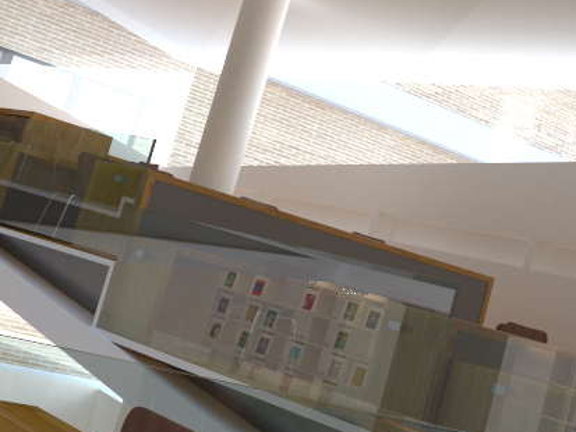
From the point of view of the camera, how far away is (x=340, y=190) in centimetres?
1296

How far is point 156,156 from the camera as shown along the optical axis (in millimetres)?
16207

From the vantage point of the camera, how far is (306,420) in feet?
13.6

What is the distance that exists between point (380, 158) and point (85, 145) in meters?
4.79

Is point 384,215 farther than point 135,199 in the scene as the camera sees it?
Yes

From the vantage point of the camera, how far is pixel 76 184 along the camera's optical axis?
8537mm

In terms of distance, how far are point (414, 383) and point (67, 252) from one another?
332 cm

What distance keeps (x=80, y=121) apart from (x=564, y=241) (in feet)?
23.2

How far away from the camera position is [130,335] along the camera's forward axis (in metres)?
7.62

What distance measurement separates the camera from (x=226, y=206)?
834 cm

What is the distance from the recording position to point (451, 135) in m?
12.0

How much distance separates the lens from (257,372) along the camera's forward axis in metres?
6.67

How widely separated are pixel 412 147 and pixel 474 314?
3.06m

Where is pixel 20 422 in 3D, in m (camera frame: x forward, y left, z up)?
(3.29, 0.67, -0.52)

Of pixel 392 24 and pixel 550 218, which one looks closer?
pixel 550 218

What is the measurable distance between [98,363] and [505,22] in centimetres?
717

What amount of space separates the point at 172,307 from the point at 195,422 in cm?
347

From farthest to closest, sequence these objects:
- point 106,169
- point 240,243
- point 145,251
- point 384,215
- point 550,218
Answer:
point 384,215 > point 550,218 > point 106,169 > point 145,251 > point 240,243

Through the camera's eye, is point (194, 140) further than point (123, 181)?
Yes

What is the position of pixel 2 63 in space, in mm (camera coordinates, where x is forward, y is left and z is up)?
(14919, 3350, 1814)

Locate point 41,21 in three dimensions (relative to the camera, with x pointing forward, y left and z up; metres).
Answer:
(15.11, 2.95, 2.35)

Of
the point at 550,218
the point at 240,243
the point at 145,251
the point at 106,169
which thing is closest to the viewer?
the point at 240,243

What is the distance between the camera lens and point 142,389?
384cm
